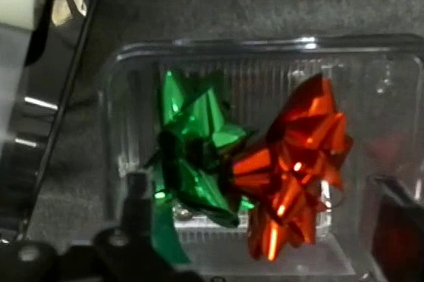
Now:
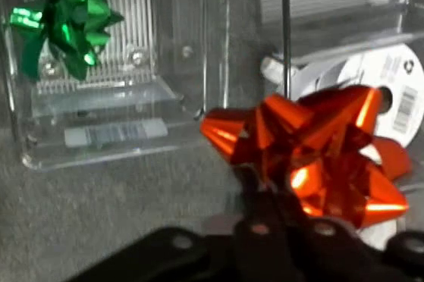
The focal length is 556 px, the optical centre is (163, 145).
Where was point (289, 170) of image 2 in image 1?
moved
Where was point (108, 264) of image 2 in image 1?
on the gripper
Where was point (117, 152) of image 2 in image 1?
out of view
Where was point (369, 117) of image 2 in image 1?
out of view
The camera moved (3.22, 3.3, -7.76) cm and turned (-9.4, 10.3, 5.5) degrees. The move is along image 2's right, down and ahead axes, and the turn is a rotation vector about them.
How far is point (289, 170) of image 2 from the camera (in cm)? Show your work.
Match in image 1: it moved, so can't triangulate
Estimated depth ≈ 15.8 cm
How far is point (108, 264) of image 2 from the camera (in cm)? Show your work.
Match in image 1: it moves with the camera, so can't triangulate
Estimated depth ≈ 11.1 cm
